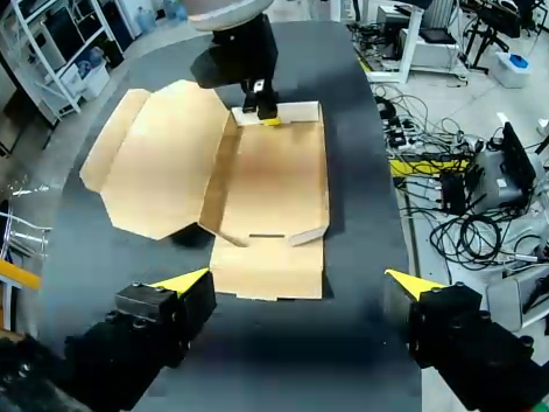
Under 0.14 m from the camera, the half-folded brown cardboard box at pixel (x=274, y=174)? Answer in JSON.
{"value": false}
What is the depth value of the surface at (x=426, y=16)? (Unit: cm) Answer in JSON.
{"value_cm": 113.1}
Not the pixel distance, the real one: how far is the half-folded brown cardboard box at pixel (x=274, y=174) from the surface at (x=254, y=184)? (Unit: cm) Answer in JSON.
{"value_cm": 3.1}
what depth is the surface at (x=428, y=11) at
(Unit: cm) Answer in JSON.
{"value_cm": 107.7}
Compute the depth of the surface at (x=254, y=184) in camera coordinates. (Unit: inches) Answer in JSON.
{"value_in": 13.2}
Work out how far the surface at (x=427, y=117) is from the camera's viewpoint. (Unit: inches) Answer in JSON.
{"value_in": 49.4}
